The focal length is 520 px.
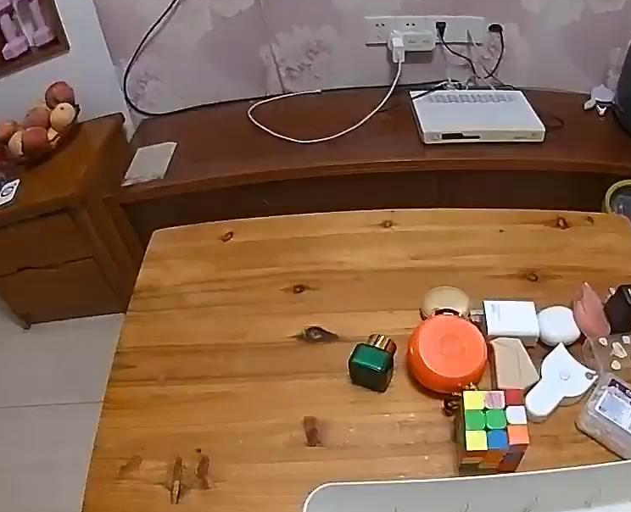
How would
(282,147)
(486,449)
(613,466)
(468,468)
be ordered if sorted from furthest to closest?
(282,147) > (468,468) > (486,449) > (613,466)

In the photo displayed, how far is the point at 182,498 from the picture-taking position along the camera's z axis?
1.401 feet

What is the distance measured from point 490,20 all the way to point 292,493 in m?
1.37

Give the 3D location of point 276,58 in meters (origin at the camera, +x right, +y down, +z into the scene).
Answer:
(-0.123, -0.584, 1.457)

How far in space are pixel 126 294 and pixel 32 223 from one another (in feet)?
1.16

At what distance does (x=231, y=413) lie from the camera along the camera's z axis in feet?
1.59

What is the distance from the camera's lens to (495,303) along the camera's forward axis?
1.670 ft

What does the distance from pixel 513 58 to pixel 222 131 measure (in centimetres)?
85.9

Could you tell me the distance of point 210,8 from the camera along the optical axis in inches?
52.59

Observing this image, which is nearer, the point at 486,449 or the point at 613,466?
the point at 613,466

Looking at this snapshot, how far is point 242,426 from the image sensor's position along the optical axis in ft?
1.55

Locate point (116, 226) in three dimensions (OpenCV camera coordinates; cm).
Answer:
(-54.1, -10.0, 135.8)

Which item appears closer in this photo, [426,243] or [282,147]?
[426,243]

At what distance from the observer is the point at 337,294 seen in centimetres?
57.5

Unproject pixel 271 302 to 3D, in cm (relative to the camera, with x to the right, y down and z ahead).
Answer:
(-4.9, 5.0, 57.8)

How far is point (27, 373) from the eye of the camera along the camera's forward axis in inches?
54.42

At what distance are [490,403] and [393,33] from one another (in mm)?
1232

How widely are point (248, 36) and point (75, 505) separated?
1.31 m

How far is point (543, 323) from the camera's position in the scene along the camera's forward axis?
1.614 feet

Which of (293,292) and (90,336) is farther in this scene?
(90,336)

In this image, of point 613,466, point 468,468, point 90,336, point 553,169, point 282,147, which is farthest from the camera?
point 90,336

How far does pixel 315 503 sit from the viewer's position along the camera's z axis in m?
0.34

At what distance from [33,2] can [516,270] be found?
56.88 inches
